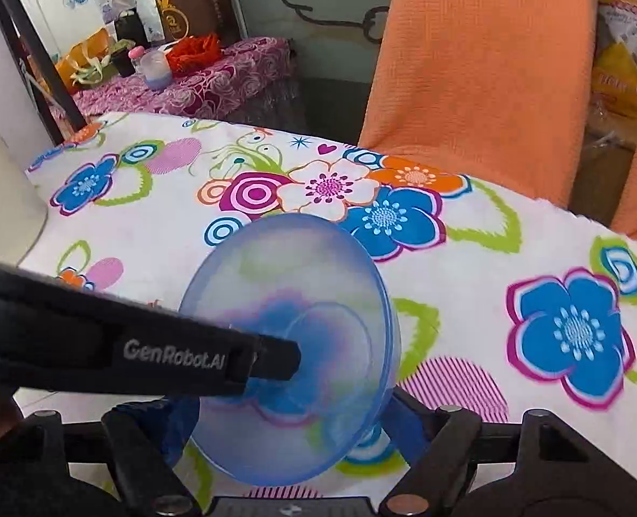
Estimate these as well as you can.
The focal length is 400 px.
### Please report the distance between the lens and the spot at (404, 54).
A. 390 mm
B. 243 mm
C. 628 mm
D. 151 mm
C.

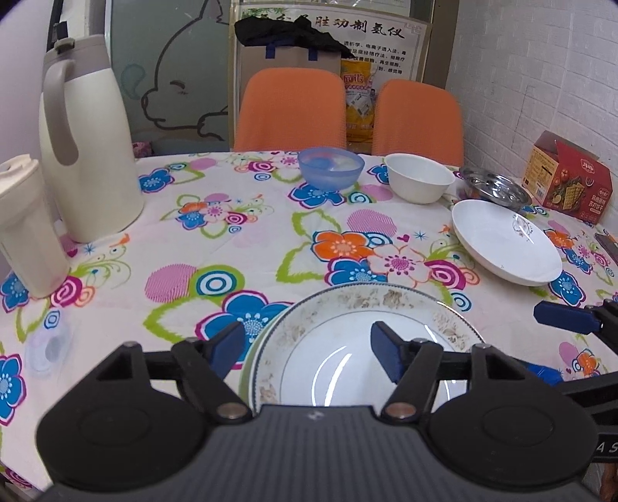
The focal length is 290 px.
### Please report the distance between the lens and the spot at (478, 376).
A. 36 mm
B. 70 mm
B.

